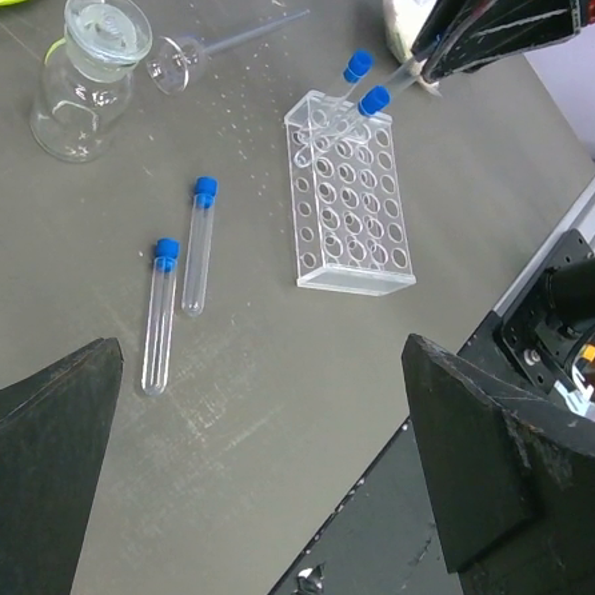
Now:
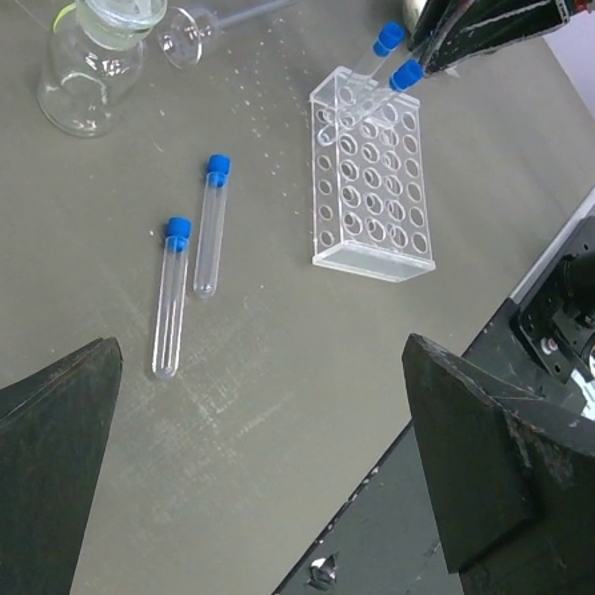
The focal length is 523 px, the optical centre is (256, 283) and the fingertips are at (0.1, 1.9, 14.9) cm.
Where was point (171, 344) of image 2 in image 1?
[160, 362]
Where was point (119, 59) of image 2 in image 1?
[107, 90]
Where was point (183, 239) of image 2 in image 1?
[171, 259]
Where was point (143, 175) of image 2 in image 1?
[133, 198]
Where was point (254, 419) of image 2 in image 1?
[241, 433]
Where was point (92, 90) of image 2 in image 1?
[83, 118]
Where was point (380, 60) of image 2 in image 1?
[351, 86]
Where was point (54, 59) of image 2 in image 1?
[45, 90]
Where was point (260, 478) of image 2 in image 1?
[248, 490]
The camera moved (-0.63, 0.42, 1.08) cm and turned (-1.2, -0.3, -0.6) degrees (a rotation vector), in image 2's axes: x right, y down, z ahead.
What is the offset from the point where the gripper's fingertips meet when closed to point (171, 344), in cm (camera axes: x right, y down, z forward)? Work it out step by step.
In image 1: (160, 362)
Lens distortion: small
Without the rotation = (160, 362) rotated by (1.2, 0.3, 0.6) degrees = (162, 350)
Shift in x = 162 - 171 = -9 px, too small to triangulate
Depth: about 27.7 cm
Right of the camera = (x - centre x) * depth / focal length = (171 - 256) * 27.7 / 523 = -4.5 cm
Down from the camera = (y - centre y) * depth / focal length = (344 - 283) * 27.7 / 523 = 3.2 cm
Offset = (right, down, depth) - fingertips = (-4.5, 3.2, 27.7) - (0.1, 1.9, 14.9) = (-4.6, 1.3, 12.8) cm
Between the fingers? no
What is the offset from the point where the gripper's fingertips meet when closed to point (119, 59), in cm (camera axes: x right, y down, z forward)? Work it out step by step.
In image 1: (107, 90)
Lens distortion: small, but the point shifts too little to triangulate reliably
Depth: about 23.7 cm
Right of the camera: about -6.3 cm
Down from the camera: about -10.3 cm
Offset = (right, down, depth) - fingertips = (-6.3, -10.3, 23.7) - (0.1, 1.9, 14.9) = (-6.4, -12.2, 8.8) cm
Between the fingers? no
